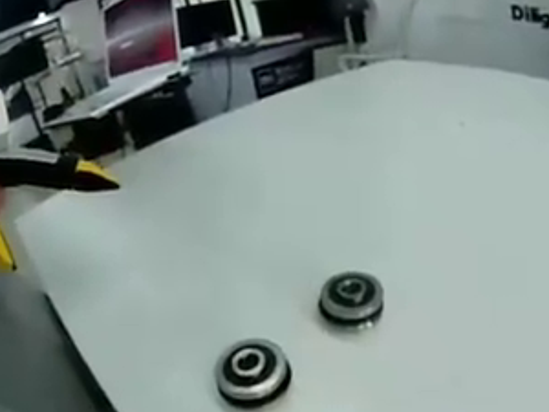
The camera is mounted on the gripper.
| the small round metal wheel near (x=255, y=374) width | 4.1 cm |
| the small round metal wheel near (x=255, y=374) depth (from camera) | 20.5 cm |
